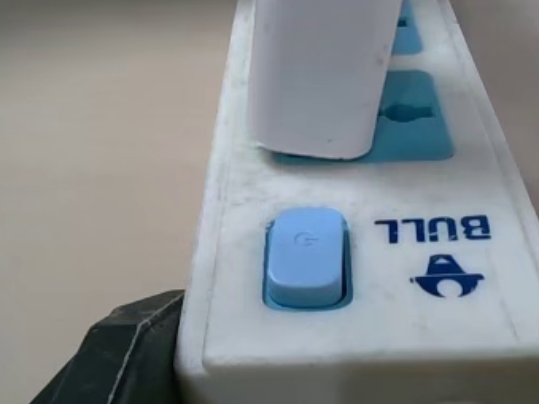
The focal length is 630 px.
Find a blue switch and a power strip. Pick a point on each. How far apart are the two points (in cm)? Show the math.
Blue switch: at (306, 252), depth ≈ 8.7 cm
Power strip: at (447, 333), depth ≈ 8.1 cm
Difference in the image plane ≈ 2.1 cm
Depth difference = 8.7 - 8.1 = 0.6 cm
Straight-line distance = sqrt(difference in the image plane^2 + depth difference^2) = sqrt(2.1^2 + 0.6^2) = 2.2 cm
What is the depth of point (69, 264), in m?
0.134
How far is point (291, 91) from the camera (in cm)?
9.8
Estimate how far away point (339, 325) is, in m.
0.082
